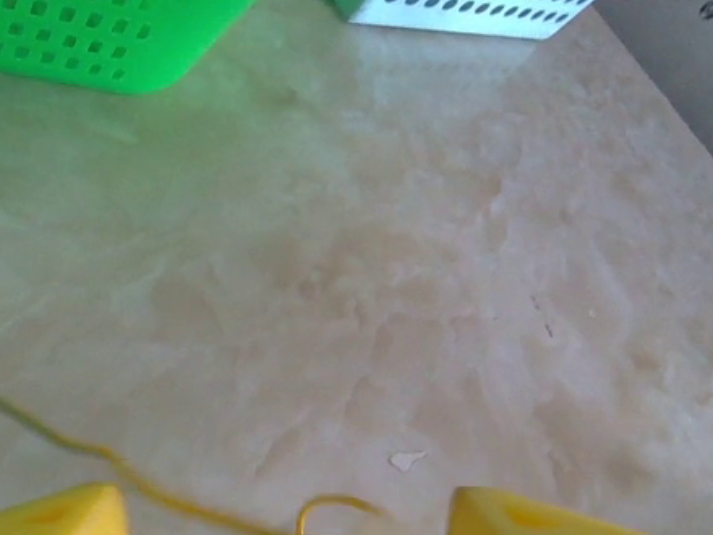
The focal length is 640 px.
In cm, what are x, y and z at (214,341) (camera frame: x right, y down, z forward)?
(-4.4, 2.3, 19.3)

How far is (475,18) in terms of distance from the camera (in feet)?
1.218

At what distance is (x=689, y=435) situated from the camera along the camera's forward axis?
0.321 meters

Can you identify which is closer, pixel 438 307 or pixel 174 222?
pixel 174 222

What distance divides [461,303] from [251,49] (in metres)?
0.139

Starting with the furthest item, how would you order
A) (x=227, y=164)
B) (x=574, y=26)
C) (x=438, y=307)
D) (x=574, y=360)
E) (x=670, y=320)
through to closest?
1. (x=574, y=26)
2. (x=670, y=320)
3. (x=574, y=360)
4. (x=438, y=307)
5. (x=227, y=164)

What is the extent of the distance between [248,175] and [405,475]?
0.391 ft

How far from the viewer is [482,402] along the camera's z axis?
24.9 centimetres

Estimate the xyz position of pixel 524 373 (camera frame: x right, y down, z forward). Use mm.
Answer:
(69, 44, 272)

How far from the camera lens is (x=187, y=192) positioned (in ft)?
0.705

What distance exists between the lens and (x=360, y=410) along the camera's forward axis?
21.3cm

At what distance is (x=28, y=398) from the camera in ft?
0.503

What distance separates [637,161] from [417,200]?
22.7 centimetres

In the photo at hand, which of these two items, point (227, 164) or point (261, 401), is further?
point (227, 164)

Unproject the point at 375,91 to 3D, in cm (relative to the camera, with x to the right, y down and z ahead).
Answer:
(0.8, -8.3, 30.8)

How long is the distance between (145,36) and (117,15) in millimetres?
14

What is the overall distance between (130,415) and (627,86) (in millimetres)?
460

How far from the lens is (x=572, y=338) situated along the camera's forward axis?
11.96 inches

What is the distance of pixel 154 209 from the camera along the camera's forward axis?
0.667 ft

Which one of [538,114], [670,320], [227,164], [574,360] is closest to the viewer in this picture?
[227,164]

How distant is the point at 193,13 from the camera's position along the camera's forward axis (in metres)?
0.178

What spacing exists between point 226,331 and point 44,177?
2.87 inches

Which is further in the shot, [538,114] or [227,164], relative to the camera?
[538,114]
